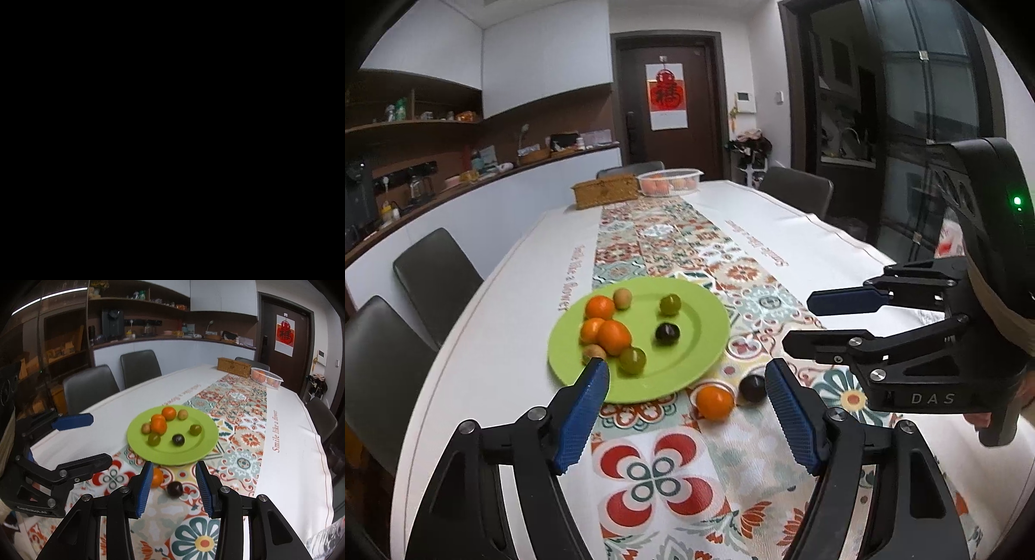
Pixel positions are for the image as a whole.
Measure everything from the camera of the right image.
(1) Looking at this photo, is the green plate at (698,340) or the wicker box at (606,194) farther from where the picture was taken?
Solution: The wicker box.
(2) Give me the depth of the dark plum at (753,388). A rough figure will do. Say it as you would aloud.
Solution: Twenty-two centimetres.
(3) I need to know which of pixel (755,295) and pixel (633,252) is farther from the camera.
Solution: Pixel (633,252).
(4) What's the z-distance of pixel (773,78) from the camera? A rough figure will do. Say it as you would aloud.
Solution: One hundred fifty-six centimetres.
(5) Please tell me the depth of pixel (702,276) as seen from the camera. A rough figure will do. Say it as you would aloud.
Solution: Forty-four centimetres.
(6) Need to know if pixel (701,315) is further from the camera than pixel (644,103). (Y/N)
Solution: N.
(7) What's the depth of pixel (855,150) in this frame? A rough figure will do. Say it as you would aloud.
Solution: Two hundred thirty-one centimetres.
